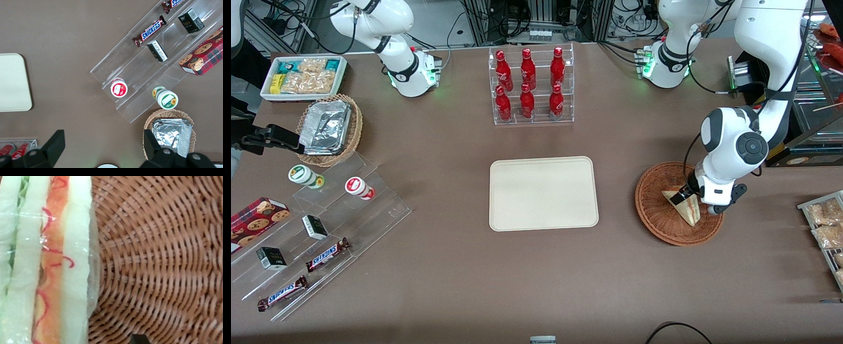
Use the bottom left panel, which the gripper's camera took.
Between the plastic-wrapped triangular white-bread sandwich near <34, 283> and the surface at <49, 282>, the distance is 0.6 centimeters.
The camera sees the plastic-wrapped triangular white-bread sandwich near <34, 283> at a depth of 13.5 centimeters.
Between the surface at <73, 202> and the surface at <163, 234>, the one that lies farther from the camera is the surface at <163, 234>.
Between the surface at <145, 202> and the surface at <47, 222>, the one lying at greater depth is the surface at <145, 202>.
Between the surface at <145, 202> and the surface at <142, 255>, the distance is 3.6 centimeters.
